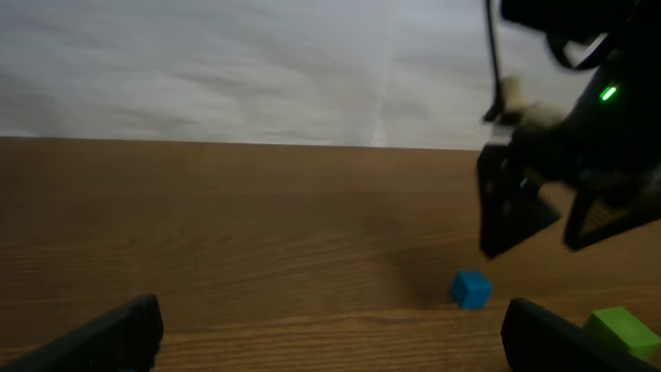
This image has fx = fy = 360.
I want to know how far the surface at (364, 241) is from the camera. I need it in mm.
424

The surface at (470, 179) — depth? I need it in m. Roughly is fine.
0.62

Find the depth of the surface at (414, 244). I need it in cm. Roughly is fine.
43

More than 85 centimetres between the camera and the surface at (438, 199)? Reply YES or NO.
NO

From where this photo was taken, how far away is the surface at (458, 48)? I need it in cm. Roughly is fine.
63

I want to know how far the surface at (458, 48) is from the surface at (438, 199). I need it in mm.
282

